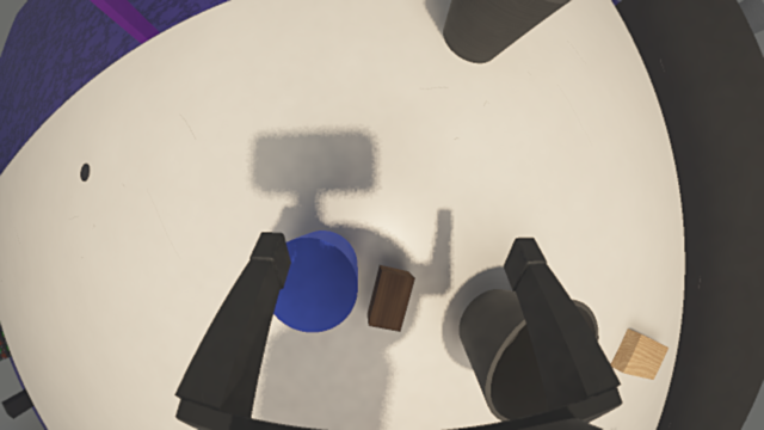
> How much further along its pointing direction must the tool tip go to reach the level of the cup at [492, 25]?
Approx. 11.4 cm
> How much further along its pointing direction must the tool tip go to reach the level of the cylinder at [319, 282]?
Approx. 1.0 cm
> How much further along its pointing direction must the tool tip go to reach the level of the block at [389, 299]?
Approx. 3.1 cm
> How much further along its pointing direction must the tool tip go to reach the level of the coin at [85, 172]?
Approx. 8.6 cm
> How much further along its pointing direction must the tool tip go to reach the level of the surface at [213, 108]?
Approx. 12.4 cm
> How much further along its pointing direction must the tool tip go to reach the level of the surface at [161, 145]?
Approx. 10.5 cm
